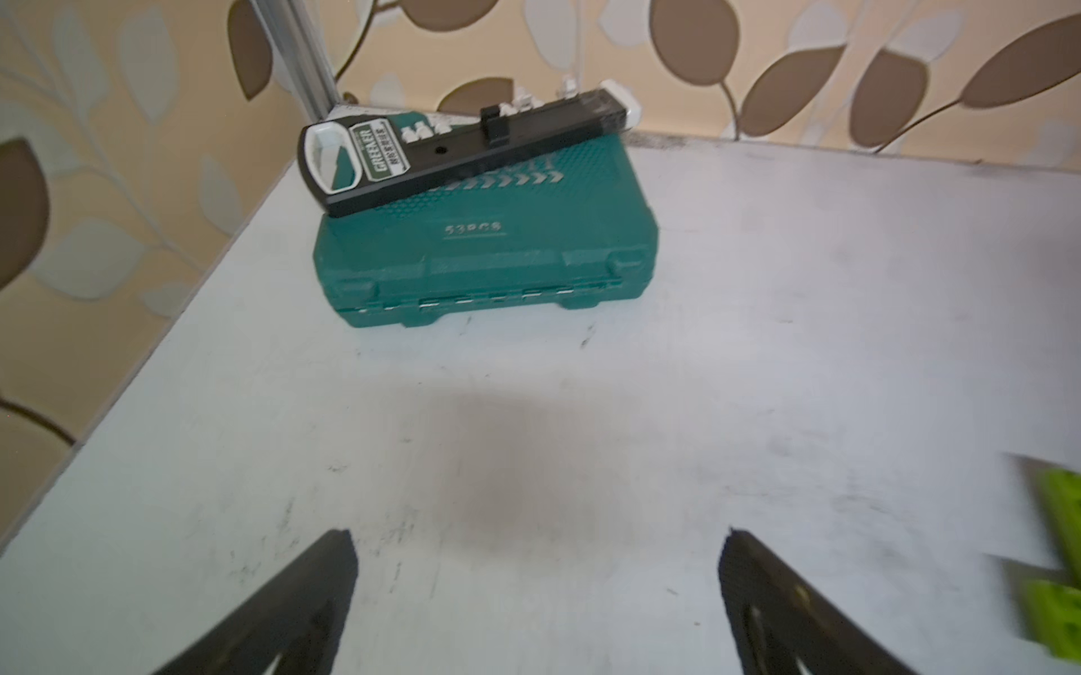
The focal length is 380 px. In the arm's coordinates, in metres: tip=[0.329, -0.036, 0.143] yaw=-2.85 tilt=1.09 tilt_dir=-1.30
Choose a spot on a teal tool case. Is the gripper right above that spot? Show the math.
Teal tool case: at (486, 257)
Going straight down, the gripper lands at: (526, 589)
Error right in the image ≈ -0.033 m
Error up in the image ≈ 0.183 m
Image right, in the arm's axes = (cos(yaw), sin(yaw)) = (cos(-2.85), sin(-2.85)) = (-0.958, -0.287)
Image up, in the arm's axes = (-sin(yaw), cos(yaw)) = (0.287, -0.958)
Move = error right * image right + error up * image up = -0.033 * (-0.958, -0.287) + 0.183 * (0.287, -0.958) = (0.084, -0.166) m
New position = tip + move = (0.329, -0.036) + (0.084, -0.166) = (0.413, -0.202) m
Distance to move = sqrt(0.084^2 + (-0.166)^2) = 0.186 m
Lined up (within 0.02 m)? 0.186 >= 0.02, so no
